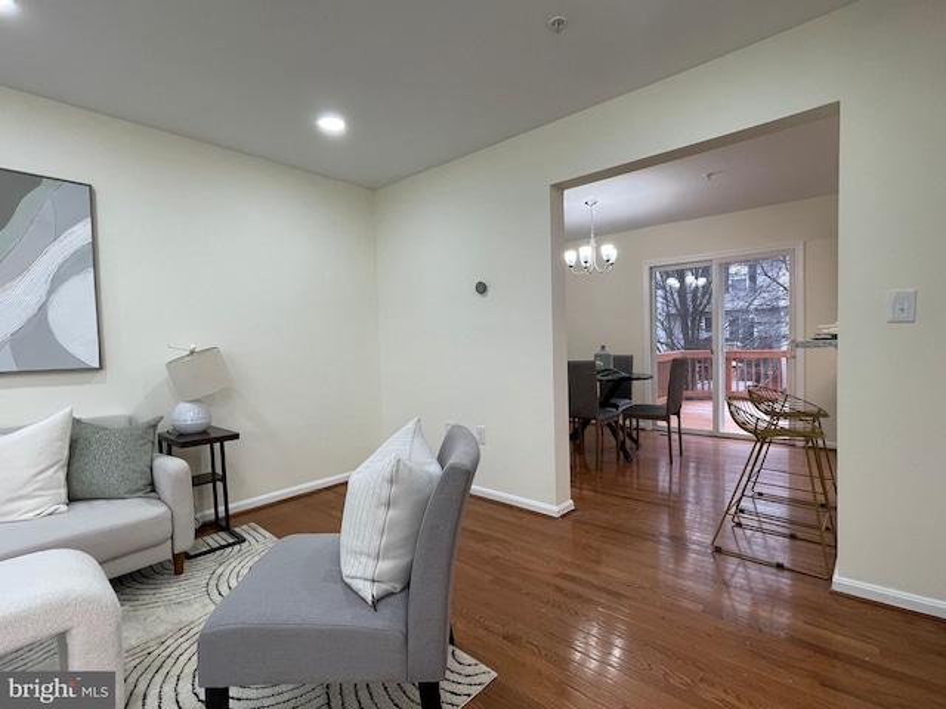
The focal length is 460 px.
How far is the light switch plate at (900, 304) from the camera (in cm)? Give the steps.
Edge pixels: (902, 289), (902, 323)
Physical size ≈ 13.4 cm
Apparent size = 323 - 289 = 34 px
Depth = focal length · physical size / apparent size = 460 · 13.4 / 34 = 181.3 cm
